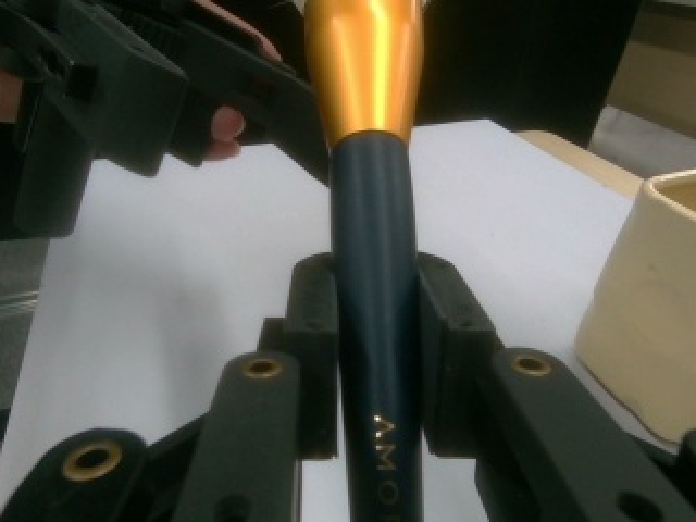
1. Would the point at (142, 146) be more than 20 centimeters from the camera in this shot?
no
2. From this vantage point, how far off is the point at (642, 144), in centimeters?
Roughly 170.7 centimeters from the viewpoint.
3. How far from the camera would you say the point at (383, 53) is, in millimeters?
Roughly 91 millimeters from the viewpoint.
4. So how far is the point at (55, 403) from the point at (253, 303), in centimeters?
I'd say 12.2 centimeters.
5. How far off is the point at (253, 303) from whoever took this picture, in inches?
The camera is 12.0 inches from the point at (253, 303).
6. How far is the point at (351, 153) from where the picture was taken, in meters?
Approximately 0.089 meters.
